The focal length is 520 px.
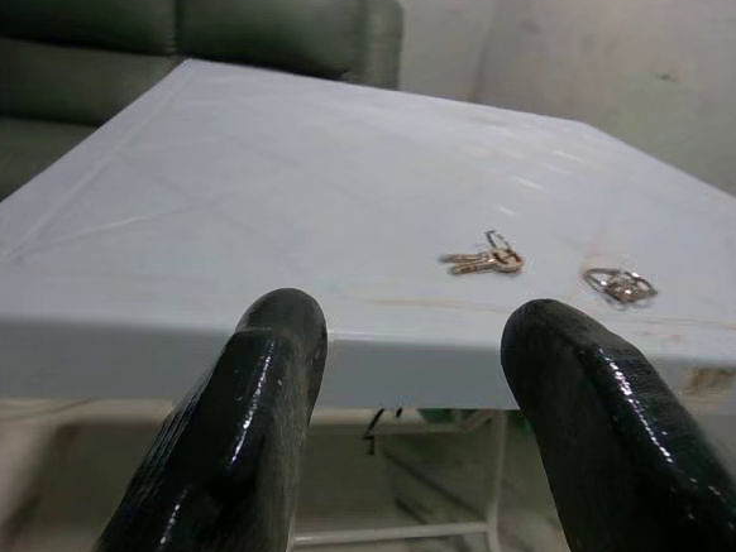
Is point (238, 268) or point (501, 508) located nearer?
point (238, 268)

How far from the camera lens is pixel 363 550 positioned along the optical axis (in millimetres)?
924

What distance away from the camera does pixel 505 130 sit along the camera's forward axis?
2.498ft

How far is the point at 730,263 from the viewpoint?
398 millimetres

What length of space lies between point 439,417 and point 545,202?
891 millimetres

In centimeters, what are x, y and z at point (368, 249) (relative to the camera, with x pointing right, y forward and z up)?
(0.1, 30.7, 1.6)

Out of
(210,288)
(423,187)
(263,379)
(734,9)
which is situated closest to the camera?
(263,379)

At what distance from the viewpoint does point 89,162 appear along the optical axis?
14.14 inches

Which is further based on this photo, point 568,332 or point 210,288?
point 210,288

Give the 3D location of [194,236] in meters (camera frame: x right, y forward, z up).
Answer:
(-0.094, 0.283, 0.022)

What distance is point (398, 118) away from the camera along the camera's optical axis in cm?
72.9

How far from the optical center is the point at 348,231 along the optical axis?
1.069 feet

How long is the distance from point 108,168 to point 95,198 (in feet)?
0.20

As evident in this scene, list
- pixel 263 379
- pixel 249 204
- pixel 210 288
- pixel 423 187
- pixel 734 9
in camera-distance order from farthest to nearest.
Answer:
pixel 734 9 > pixel 423 187 > pixel 249 204 > pixel 210 288 > pixel 263 379

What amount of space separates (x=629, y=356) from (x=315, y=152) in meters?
0.44

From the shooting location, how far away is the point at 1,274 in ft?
0.71

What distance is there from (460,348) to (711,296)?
0.686 feet

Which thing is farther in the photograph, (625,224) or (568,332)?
(625,224)

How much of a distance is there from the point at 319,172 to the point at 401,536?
76.9 cm

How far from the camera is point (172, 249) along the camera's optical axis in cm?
26.5

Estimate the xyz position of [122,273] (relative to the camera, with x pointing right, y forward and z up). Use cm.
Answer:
(-11.1, 23.6, 0.1)

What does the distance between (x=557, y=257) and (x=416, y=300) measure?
0.443 feet

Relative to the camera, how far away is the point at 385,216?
0.36 m
